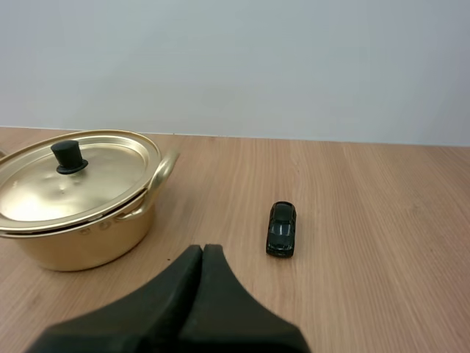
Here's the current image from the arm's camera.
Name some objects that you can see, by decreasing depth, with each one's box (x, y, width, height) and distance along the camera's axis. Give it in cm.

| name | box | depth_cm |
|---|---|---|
| black toy car | [266, 202, 31, 55] | 28.7 |
| gold metal pot | [0, 130, 178, 141] | 24.3 |

